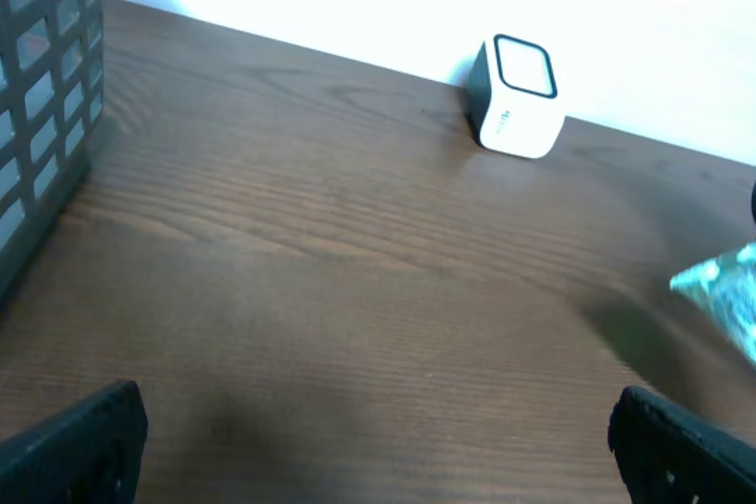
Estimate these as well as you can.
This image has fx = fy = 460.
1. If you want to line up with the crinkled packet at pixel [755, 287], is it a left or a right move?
right
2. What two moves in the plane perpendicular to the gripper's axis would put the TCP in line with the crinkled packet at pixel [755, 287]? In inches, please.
right: 7.5 in, down: 1.8 in
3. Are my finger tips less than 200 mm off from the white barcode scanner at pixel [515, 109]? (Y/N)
N
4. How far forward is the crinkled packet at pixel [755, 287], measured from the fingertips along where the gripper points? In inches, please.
5.2 in
